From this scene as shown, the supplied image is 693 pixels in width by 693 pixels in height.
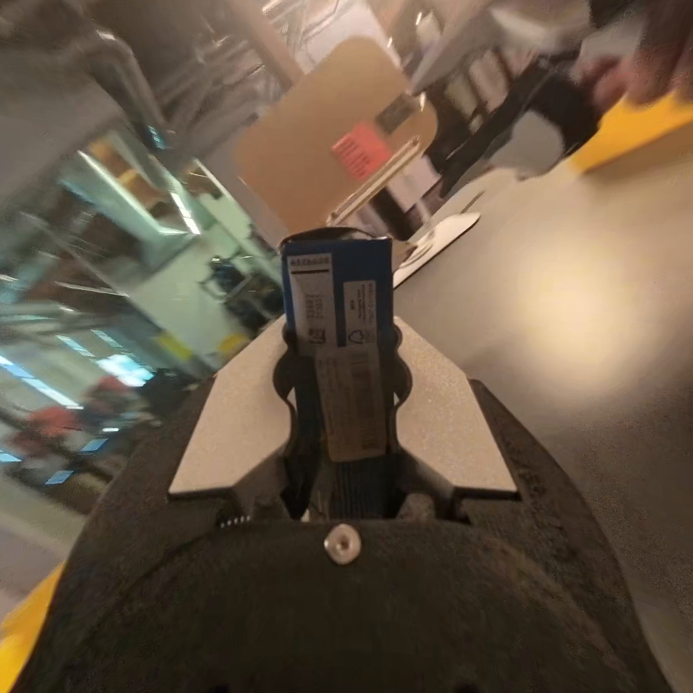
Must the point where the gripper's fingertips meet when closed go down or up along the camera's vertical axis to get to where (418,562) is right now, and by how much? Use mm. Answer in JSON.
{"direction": "down", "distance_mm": 51}

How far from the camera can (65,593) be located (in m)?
0.05

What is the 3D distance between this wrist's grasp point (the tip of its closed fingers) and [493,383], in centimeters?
13.7

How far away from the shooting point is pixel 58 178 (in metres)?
2.79

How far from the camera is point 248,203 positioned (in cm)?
383.1

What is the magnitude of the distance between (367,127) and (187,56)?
3.50 meters

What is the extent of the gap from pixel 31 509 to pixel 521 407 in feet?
12.47

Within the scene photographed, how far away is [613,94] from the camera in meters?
0.17

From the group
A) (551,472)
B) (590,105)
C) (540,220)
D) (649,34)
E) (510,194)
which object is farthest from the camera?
(510,194)

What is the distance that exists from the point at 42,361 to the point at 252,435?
6733mm

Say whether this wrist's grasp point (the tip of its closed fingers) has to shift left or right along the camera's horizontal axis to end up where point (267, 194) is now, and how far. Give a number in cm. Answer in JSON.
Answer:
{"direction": "left", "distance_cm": 14.3}

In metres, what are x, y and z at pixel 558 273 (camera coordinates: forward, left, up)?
(0.263, -0.191, 0.066)

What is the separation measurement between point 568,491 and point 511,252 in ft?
1.15

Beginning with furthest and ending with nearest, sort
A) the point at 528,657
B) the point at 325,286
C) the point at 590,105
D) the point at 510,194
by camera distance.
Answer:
the point at 510,194, the point at 590,105, the point at 325,286, the point at 528,657

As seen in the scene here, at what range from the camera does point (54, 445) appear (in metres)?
1.33

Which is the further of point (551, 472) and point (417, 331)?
point (417, 331)

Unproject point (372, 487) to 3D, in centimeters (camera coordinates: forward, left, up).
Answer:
(12.5, -1.1, -6.1)

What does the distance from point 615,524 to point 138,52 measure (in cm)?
397.2

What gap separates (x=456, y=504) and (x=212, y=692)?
49mm

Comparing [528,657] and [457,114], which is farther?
[457,114]

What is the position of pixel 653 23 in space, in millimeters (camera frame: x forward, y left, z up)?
(139, -147, 155)

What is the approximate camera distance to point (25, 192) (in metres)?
2.10

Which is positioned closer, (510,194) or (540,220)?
(540,220)

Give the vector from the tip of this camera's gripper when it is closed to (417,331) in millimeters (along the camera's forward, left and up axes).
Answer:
(209, -87, 4)

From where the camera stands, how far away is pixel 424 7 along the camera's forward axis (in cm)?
353.2

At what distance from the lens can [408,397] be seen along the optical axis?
0.283 feet

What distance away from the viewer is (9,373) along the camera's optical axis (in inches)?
159.78
